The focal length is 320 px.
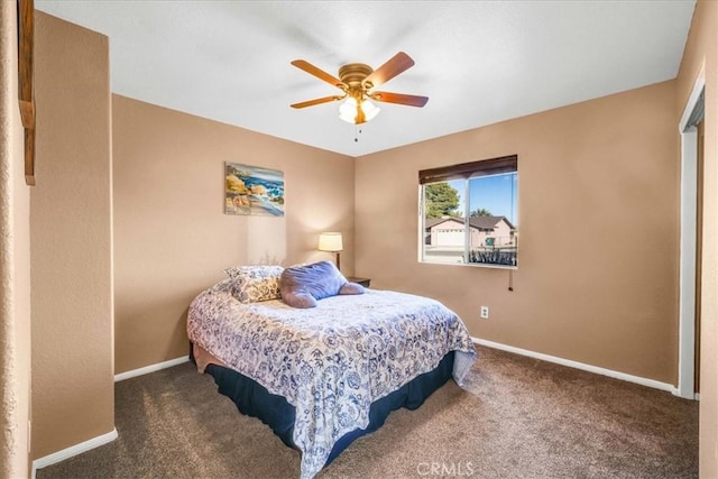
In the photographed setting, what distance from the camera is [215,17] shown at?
1839 millimetres

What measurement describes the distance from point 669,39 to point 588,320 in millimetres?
2219

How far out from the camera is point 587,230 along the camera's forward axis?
295cm

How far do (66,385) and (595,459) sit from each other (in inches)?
120

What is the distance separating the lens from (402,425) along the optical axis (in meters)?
2.13

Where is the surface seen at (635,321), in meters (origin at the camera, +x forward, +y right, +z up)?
(2.72, 2.35, -0.70)

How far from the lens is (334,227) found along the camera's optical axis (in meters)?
4.67

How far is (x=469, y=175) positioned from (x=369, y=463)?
10.2 ft

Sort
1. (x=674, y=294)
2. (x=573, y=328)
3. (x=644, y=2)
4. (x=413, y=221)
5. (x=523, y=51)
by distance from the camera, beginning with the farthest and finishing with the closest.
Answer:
(x=413, y=221) > (x=573, y=328) > (x=674, y=294) > (x=523, y=51) > (x=644, y=2)

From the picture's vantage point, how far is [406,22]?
187 cm

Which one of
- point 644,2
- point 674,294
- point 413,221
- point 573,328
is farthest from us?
point 413,221

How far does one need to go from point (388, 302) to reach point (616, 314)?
2010 millimetres

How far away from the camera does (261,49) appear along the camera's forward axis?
2.15 metres

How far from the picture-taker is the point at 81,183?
187 cm

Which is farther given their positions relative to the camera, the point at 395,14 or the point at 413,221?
the point at 413,221

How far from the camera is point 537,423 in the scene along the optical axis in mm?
2146

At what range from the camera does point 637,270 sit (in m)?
2.71

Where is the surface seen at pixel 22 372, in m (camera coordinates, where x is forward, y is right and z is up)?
(0.81, -0.85, -0.34)

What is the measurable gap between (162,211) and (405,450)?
9.44 ft

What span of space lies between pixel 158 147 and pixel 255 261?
1.51 metres

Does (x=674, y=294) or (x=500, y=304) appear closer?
(x=674, y=294)

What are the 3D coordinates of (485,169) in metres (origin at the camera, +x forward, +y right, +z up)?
(3.63, 1.43, 0.79)

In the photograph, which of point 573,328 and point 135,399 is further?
point 573,328
